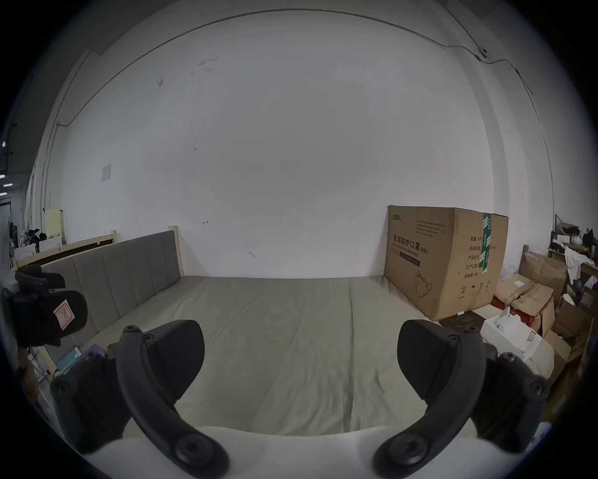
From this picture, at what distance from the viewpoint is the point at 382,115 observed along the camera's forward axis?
0.95 m

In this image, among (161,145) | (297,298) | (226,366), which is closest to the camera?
(226,366)

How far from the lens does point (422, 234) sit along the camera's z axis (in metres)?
0.73

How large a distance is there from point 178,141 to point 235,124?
48.8 centimetres

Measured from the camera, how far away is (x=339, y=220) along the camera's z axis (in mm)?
1104

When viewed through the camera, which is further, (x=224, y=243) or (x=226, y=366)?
(x=224, y=243)

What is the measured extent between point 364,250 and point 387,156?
2.178 ft

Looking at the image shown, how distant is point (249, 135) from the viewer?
3.304 feet

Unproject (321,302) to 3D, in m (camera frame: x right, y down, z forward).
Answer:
(0.113, 0.310, 0.846)

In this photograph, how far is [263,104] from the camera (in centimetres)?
96.0

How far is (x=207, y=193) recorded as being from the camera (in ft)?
3.54

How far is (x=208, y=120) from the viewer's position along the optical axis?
38.52 inches

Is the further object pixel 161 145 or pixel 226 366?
pixel 161 145

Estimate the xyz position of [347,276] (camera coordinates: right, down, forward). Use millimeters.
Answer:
(333, 253, 1173)

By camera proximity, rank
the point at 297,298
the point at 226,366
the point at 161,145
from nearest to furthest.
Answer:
the point at 226,366 → the point at 297,298 → the point at 161,145

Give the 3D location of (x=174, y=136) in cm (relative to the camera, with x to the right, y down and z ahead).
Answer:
(-96.4, -80.3, 99.5)

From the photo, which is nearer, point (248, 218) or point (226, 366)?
point (226, 366)

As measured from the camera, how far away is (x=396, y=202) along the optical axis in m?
1.07

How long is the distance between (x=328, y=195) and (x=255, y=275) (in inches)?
28.31

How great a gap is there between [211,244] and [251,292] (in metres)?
0.47

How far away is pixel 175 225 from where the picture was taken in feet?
3.68

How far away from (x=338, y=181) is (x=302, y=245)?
0.47 metres

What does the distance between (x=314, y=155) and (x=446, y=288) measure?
3.344ft
